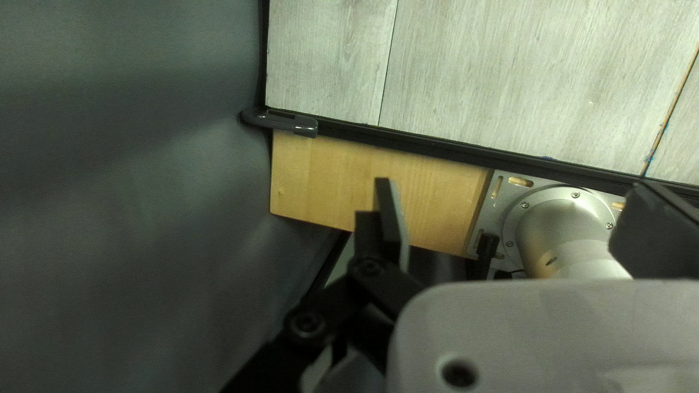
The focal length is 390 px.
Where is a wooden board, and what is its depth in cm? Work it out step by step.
Location: (326, 168)
Edge pixels: (272, 167), (477, 213)
Apparent span = sqrt((477 - 272)**2 + (213 - 167)**2) = 210 px
True span ~ 28.9 cm
Depth = focal length * true span / apparent span = 390 * 28.9 / 210 = 53.7 cm
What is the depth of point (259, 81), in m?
0.523
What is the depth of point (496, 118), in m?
0.466
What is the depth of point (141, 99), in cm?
35.2
